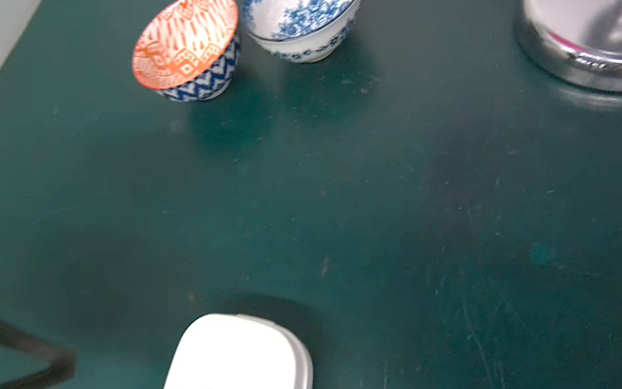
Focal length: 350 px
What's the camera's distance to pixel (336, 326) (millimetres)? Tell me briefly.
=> Close to 252 millimeters.
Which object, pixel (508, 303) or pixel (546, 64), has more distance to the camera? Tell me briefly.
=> Pixel (546, 64) lies farther out.
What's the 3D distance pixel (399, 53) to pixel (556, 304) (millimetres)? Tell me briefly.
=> It comes to 238 millimeters.
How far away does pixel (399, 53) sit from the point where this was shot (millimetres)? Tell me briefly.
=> The camera is 363 millimeters from pixel (399, 53).
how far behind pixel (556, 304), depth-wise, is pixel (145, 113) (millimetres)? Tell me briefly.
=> Pixel (145, 113) sits 185 millimeters further back.
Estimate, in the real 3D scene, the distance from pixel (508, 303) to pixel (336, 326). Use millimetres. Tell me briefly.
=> Around 112 millimeters.
